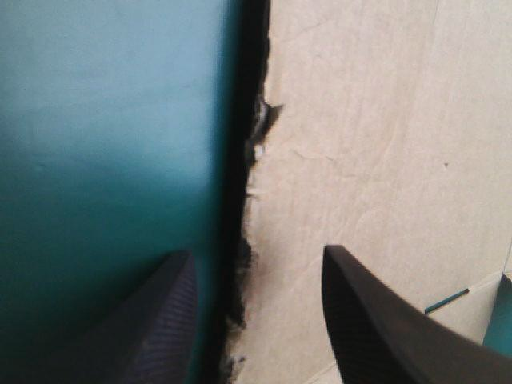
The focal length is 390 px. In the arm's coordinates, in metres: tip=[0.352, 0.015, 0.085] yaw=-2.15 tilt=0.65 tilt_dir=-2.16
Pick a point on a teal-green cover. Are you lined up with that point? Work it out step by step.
Teal-green cover: pixel (114, 87)
Spot straight below the gripper: (245, 267)
Offset right in the image ≈ -0.032 m
Offset up in the image ≈ 0.059 m
Image right, in the arm's axes = (cos(yaw), sin(yaw)) = (cos(-2.15), sin(-2.15)) = (-0.547, -0.837)
Image up, in the arm's axes = (-sin(yaw), cos(yaw)) = (0.837, -0.547)
Move = offset right · image right + offset up · image up = -0.032 · (-0.547, -0.837) + 0.059 · (0.837, -0.547) = (0.067, -0.005) m
Target = tip + move = (0.352, 0.015) + (0.067, -0.005) = (0.419, 0.010) m
Distance to move = √(0.067² + (-0.005)²) = 0.067 m
Lined up (within 0.02 m)? 0.067 ≥ 0.02, so no
